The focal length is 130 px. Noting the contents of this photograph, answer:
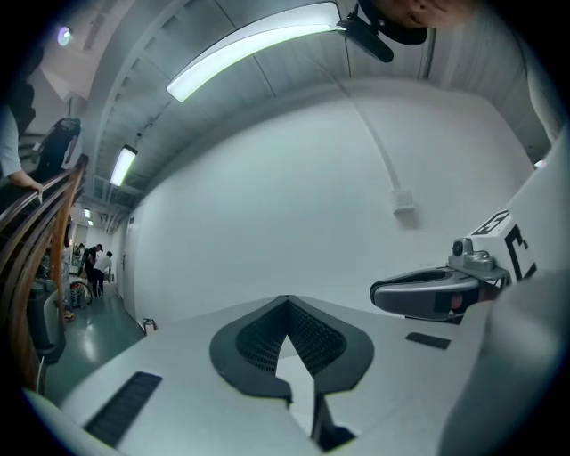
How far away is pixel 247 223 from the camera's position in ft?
2.32

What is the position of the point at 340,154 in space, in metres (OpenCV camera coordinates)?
(0.277, -0.375, 0.602)

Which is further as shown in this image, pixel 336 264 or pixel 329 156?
pixel 329 156

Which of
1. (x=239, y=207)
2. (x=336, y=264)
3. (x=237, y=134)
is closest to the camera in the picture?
(x=336, y=264)

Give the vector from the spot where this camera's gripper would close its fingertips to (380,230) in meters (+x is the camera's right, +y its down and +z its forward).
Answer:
(0.373, -0.047, 0.365)

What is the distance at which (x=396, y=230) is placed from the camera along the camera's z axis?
45.0cm

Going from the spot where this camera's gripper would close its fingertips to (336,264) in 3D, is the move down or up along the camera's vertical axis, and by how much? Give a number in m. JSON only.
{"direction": "down", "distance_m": 0.092}

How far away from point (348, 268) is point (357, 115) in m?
0.88

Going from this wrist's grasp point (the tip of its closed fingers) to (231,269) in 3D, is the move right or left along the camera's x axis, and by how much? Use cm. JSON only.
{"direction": "left", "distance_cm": 30.5}

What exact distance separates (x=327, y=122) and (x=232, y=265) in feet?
3.30

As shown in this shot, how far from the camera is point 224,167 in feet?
2.95

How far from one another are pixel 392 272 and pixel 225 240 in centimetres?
82.9

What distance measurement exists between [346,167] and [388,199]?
0.784ft

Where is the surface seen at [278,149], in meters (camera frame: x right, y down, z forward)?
(-0.045, -0.487, 0.752)

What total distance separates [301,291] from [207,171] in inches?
44.69

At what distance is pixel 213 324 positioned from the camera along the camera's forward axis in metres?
0.66

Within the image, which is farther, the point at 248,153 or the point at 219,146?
the point at 219,146

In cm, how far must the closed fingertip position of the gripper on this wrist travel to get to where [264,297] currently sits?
55.8

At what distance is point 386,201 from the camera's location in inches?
19.16

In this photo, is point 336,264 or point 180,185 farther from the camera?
point 180,185

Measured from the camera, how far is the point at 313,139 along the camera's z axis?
26.75 inches

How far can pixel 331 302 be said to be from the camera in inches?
19.05

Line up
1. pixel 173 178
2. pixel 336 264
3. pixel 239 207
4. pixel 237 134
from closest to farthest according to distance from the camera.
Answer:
pixel 336 264, pixel 239 207, pixel 237 134, pixel 173 178

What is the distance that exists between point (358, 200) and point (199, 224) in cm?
98.7

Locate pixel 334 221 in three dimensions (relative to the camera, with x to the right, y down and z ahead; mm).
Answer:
(206, -31, 550)

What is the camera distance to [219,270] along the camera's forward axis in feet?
2.35

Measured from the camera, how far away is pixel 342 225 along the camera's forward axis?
21.05 inches
